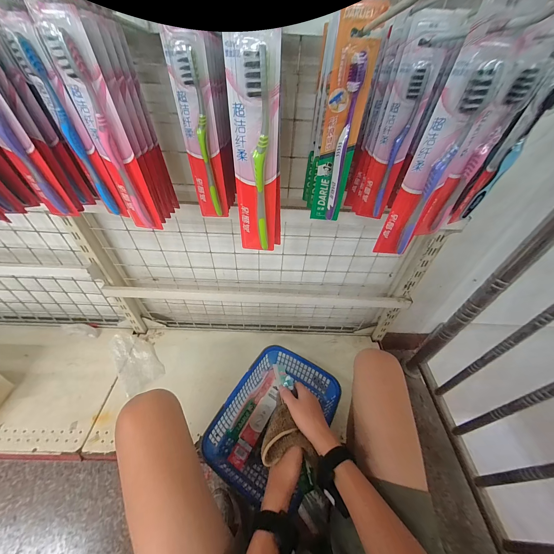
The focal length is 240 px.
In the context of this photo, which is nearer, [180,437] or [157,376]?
[180,437]

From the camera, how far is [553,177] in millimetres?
515

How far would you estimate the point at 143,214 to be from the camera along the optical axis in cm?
30.0

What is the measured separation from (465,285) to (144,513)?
982mm

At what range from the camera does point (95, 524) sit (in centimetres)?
65.4

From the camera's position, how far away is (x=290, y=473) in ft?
1.25

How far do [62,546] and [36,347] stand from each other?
1.880ft

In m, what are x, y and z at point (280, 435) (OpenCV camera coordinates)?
(0.006, 0.278, 0.411)

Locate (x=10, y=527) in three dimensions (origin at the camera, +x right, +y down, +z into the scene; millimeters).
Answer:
(-727, 685, 642)

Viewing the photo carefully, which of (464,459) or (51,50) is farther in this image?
(464,459)

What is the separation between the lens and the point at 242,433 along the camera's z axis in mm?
643

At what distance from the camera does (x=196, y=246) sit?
2.259 feet

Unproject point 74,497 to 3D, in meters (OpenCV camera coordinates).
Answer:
(-0.592, 0.646, 0.688)

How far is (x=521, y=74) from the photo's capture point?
210mm

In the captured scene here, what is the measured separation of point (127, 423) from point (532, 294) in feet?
3.72

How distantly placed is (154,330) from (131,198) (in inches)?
28.70

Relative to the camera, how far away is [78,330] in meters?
0.85

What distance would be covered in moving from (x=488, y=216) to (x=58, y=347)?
140.1cm

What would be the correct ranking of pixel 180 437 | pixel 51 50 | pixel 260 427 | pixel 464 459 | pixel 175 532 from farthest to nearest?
pixel 464 459, pixel 260 427, pixel 180 437, pixel 175 532, pixel 51 50

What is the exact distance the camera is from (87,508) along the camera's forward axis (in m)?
0.67

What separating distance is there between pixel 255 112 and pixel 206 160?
0.12 metres

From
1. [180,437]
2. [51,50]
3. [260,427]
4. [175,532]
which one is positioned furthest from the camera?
[260,427]

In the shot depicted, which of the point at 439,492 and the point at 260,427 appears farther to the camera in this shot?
the point at 439,492
